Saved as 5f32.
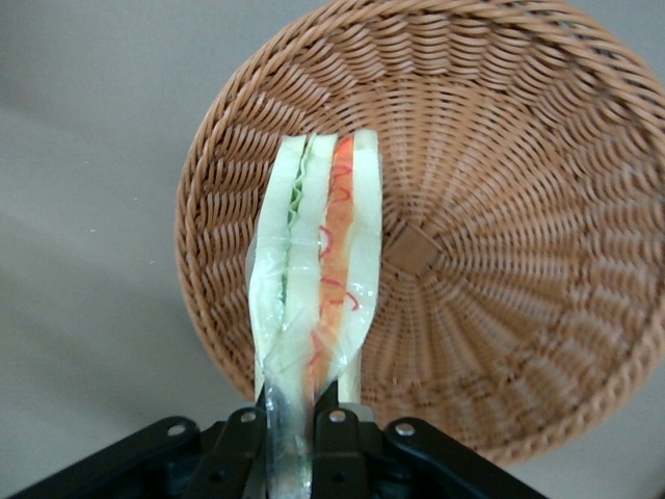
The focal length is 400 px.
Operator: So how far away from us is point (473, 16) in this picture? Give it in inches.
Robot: Roughly 7.7 inches
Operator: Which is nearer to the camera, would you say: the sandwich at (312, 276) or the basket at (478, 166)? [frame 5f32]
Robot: The sandwich
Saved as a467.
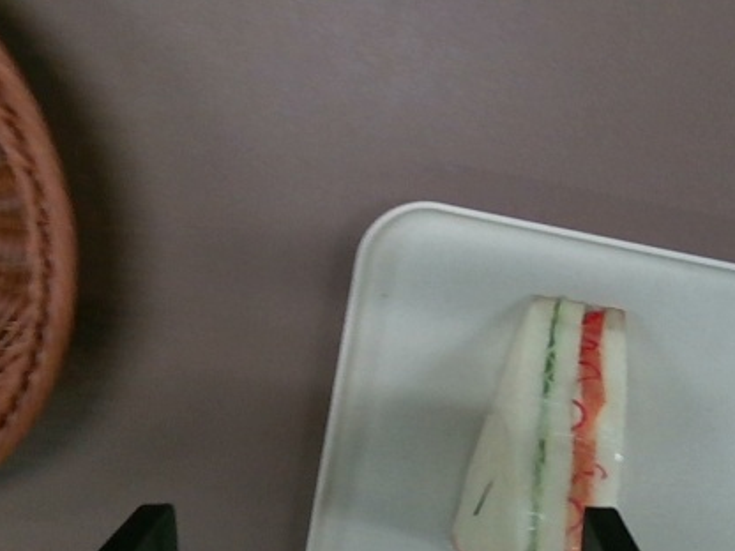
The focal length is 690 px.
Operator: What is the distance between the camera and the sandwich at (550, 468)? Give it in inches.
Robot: Roughly 11.2 inches
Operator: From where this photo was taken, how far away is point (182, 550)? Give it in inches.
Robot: Roughly 15.3 inches
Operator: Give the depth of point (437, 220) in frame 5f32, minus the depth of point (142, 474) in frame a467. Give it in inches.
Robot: -4.6 inches
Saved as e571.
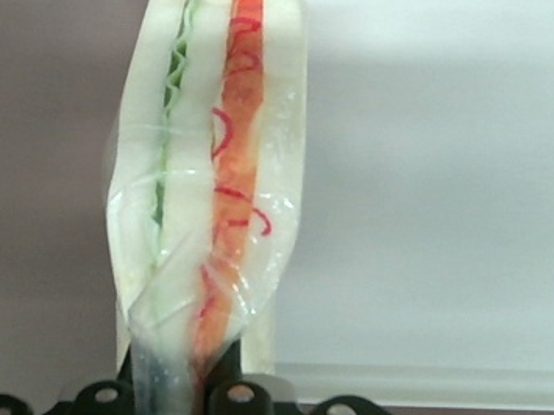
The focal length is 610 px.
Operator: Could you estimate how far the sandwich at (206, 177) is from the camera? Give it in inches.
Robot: Roughly 5.9 inches
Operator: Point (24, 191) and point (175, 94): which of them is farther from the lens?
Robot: Point (24, 191)
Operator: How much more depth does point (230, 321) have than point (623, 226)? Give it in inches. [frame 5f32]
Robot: Roughly 1.9 inches
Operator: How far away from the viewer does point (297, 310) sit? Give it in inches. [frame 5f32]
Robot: Roughly 5.7 inches
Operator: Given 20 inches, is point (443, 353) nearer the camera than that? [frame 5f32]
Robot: Yes
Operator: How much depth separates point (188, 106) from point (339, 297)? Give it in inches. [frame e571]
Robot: Roughly 7.0 inches
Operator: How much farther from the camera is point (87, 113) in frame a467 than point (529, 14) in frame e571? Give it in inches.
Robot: 2.4 inches
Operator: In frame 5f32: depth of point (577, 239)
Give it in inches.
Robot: Roughly 10.0 inches
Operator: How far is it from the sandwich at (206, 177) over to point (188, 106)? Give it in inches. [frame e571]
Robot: Roughly 0.9 inches
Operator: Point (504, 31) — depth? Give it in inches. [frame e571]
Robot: Roughly 11.3 inches
